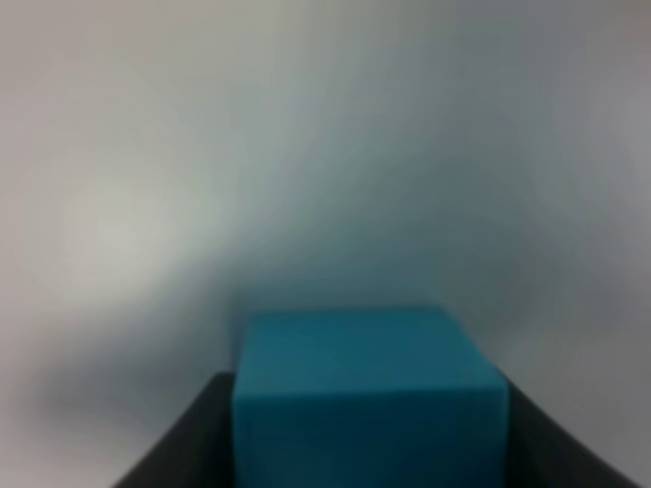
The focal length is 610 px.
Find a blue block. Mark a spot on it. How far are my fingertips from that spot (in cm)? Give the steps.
Where the fingertips would meet: at (347, 405), depth ≈ 12.0 cm
Blue block: at (353, 399), depth ≈ 9.5 cm
Forward = object depth - fingertip depth = 9.5 - 12.0 = -2.5 cm
Right of the fingertips ≈ 0.0 cm
Down from the fingertips ≈ -0.7 cm
Total distance = √(forward² + right² + down²) = √((-2.5)² + 0.0² + (-0.7)²) = 2.6 cm
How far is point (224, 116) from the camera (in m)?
0.108
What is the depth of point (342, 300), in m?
0.119
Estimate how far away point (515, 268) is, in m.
0.116
